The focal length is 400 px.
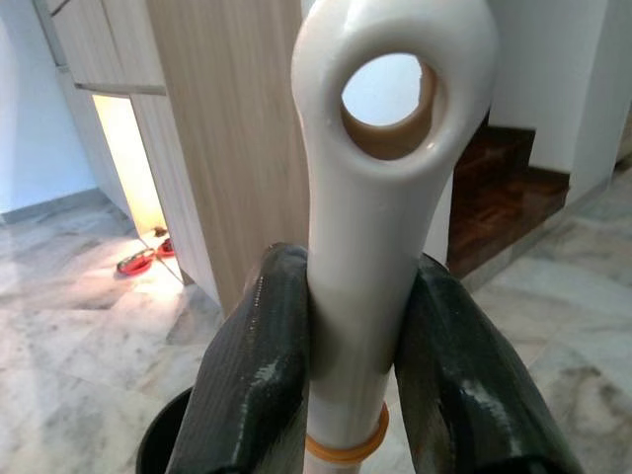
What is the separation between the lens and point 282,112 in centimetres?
115.2

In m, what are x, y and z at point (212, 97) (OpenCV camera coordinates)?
(-0.271, -0.349, 1.017)

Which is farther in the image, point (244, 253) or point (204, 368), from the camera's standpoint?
point (244, 253)

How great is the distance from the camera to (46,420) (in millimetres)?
1028

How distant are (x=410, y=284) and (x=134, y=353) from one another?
1332mm

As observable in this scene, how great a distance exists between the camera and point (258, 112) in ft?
3.628

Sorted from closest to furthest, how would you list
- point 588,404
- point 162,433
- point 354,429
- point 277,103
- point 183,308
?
point 354,429 → point 162,433 → point 588,404 → point 277,103 → point 183,308

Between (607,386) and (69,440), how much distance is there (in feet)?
4.260

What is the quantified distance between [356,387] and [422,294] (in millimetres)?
30

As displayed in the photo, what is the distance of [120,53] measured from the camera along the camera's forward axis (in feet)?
3.740

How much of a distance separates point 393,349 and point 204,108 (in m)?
1.039

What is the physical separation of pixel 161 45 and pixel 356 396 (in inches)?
40.12

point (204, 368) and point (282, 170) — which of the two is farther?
point (282, 170)

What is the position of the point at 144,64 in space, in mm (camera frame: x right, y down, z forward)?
(-439, -427, 1004)

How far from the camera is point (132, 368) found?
1.159 meters

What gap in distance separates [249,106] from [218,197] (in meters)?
0.262

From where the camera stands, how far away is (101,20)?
46.29 inches

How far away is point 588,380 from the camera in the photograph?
38.42 inches

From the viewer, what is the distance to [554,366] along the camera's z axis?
3.346 ft

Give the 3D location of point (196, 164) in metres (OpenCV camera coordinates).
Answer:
(-0.321, -0.183, 1.045)

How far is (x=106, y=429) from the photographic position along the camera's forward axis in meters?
0.985

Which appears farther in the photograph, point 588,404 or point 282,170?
point 282,170

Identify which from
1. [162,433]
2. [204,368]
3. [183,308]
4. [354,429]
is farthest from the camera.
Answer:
[183,308]
